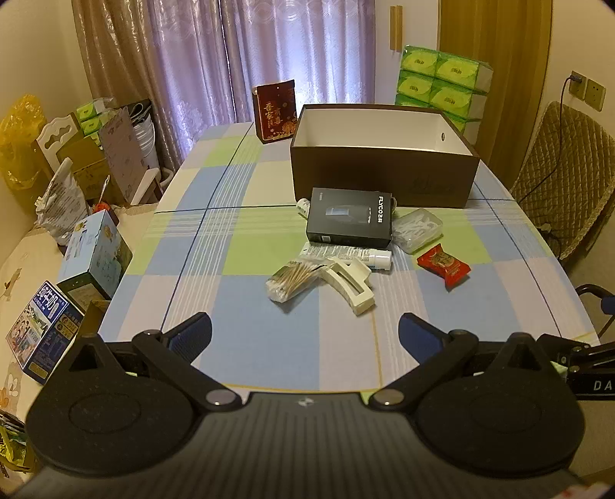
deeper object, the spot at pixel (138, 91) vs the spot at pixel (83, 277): the spot at pixel (138, 91)
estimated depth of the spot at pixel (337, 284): 382 millimetres
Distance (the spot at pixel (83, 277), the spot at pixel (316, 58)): 1553 millimetres
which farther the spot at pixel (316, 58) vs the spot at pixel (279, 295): the spot at pixel (316, 58)
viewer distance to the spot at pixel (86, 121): 1077 millimetres
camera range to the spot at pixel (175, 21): 1133 millimetres
